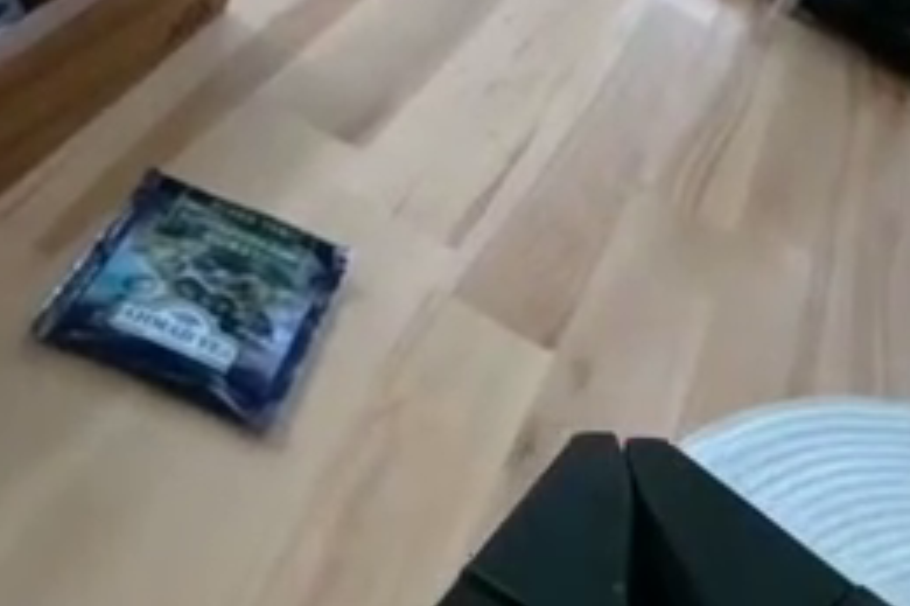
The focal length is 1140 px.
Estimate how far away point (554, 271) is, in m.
0.39
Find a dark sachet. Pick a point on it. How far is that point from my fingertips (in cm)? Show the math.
Where the fingertips would meet: pixel (642, 499), depth ≈ 11.0 cm
Dark sachet: pixel (190, 303), depth ≈ 30.6 cm
Forward = object depth − fingertip depth = 30.6 − 11.0 = 19.6 cm
Right of the fingertips ≈ -10.4 cm
Down from the fingertips ≈ -1.8 cm
Total distance = √(forward² + right² + down²) = √(19.6² + (-10.4)² + (-1.8)²) = 22.3 cm
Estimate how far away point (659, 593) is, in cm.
8.4
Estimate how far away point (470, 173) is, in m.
0.41
